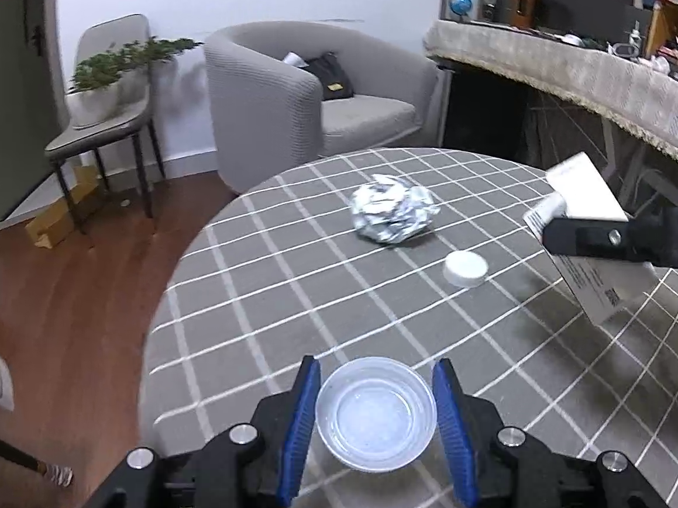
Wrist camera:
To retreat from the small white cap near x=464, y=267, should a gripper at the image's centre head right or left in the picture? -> left
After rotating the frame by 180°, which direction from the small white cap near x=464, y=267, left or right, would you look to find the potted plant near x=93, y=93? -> right
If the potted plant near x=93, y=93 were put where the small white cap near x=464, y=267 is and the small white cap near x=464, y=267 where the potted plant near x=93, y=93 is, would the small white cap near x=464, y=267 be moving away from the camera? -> yes
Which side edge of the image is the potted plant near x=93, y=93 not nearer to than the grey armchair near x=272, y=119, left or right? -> right
